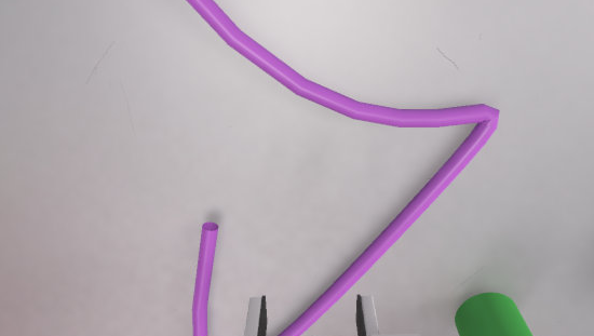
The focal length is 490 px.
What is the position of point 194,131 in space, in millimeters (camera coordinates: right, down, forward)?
(-36, -13, 174)

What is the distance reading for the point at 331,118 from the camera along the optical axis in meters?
0.171

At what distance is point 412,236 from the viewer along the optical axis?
19.0 cm

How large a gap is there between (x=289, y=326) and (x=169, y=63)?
119mm

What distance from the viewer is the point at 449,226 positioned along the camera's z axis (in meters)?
0.188

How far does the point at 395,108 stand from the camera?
16.5 centimetres

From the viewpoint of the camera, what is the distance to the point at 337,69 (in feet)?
0.536

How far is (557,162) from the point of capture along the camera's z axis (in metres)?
0.175

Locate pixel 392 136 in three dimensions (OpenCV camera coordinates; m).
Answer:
(0.034, -0.011, 0.173)

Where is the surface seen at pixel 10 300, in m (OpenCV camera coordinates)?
(-0.123, 0.057, 0.210)

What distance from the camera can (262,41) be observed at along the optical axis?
0.526ft

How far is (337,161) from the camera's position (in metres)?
0.178

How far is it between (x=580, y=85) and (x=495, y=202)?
0.164 feet

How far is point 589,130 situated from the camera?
0.554ft
